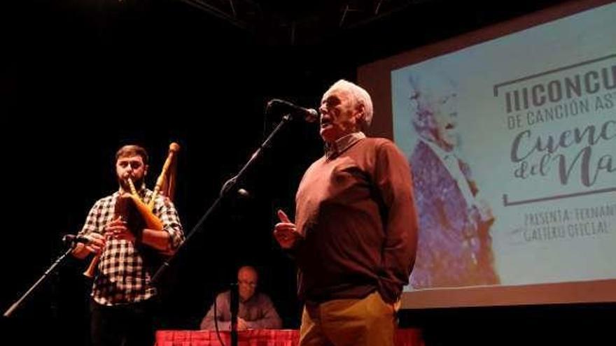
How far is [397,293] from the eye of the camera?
6.29 feet

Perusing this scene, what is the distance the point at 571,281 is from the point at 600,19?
143 centimetres

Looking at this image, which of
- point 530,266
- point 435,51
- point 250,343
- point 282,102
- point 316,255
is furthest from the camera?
point 435,51

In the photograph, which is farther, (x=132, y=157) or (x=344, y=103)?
(x=132, y=157)

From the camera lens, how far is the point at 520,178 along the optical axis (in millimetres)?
3730

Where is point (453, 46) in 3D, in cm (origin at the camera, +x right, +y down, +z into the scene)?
(95, -83, 421)

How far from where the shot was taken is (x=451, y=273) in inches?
156

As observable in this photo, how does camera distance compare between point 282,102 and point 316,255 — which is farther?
point 282,102

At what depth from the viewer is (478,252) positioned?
152 inches

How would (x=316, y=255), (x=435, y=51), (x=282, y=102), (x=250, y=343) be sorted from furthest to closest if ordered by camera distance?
(x=435, y=51) → (x=250, y=343) → (x=282, y=102) → (x=316, y=255)

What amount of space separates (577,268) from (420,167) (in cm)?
123

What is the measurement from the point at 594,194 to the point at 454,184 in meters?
0.89

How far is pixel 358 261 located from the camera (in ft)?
6.28

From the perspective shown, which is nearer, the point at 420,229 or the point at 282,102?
the point at 282,102

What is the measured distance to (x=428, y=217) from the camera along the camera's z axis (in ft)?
13.6

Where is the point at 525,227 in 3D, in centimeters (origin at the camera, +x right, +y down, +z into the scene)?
(123, 31, 366)

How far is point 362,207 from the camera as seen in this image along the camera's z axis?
198cm

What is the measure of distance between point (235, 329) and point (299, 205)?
676mm

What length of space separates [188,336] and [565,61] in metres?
2.53

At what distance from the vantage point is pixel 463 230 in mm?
3965

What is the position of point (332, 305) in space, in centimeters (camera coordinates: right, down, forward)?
(7, 40, 193)

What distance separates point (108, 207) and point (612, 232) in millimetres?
2484

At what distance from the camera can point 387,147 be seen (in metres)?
2.05
